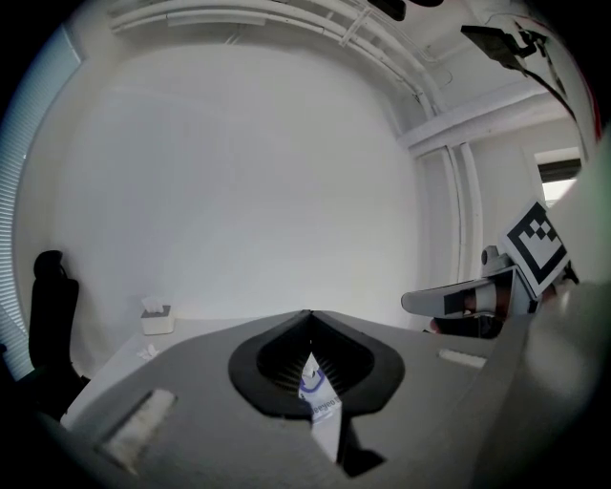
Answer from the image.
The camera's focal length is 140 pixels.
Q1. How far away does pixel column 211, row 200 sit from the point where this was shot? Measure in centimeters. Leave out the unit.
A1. 51.6

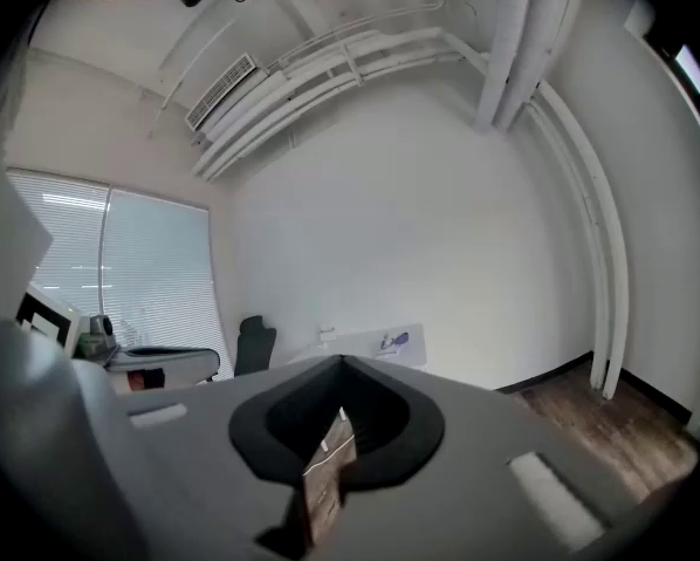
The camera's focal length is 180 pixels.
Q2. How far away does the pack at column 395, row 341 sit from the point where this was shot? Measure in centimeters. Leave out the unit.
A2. 85.7

